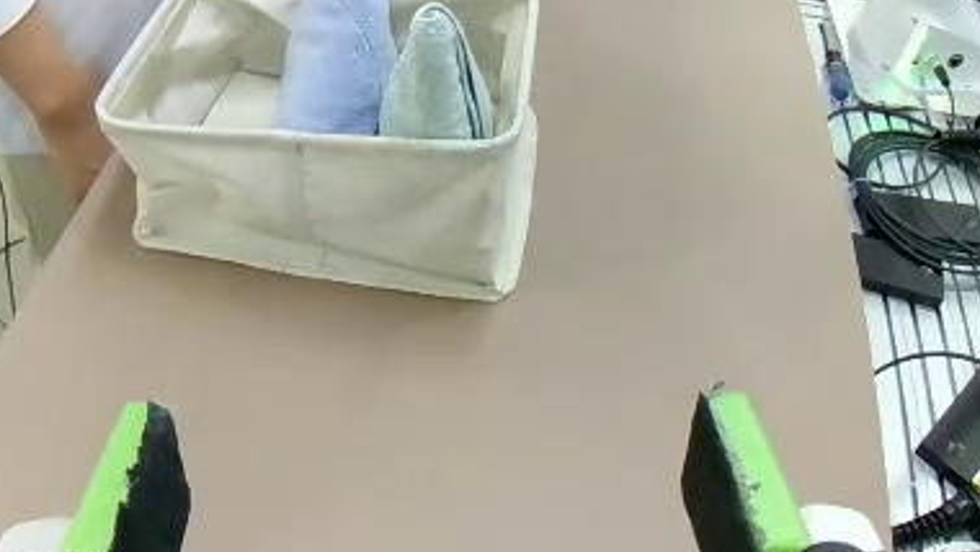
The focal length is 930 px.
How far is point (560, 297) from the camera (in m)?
0.636
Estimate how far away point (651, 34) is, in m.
0.876
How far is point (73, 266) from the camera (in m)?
0.648
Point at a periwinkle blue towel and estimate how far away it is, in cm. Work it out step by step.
Position in the image: (344, 52)
Edge pixels: (298, 6), (387, 22)
Size in the image = sqrt((387 - 298)**2 + (22 - 6)**2) = 90 px
True size ~ 6.4 cm
Depth = focal length * true size / size in the image = 930 * 6.4 / 90 = 66.1 cm
